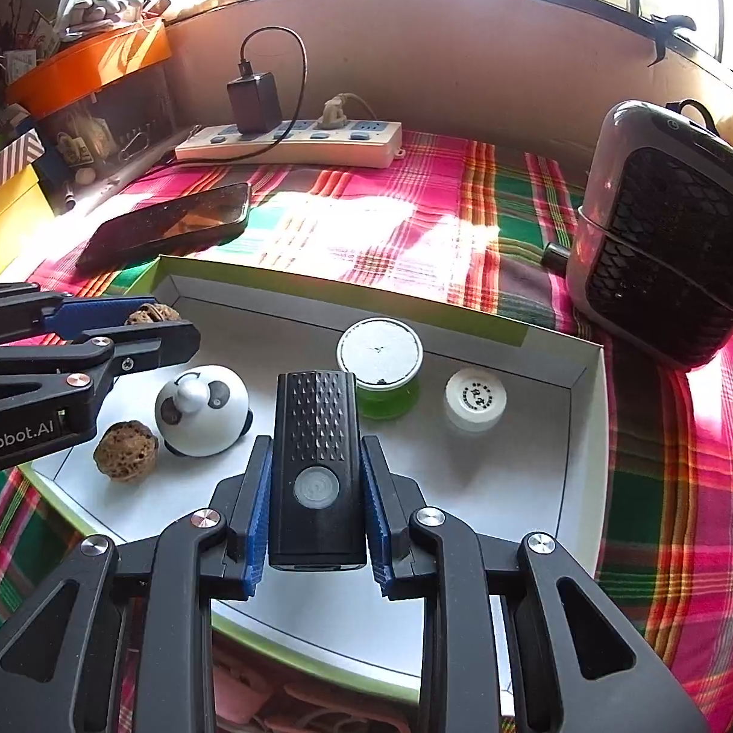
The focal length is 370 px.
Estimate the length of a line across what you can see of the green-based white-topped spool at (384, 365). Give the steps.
Real size ~ 4.5 cm
Edges: (364, 319), (406, 413)
Apparent size = sqrt((406 - 364)**2 + (413 - 319)**2) = 103 px
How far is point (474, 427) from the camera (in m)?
0.14
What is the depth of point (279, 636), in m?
0.11
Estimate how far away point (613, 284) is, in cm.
14.1
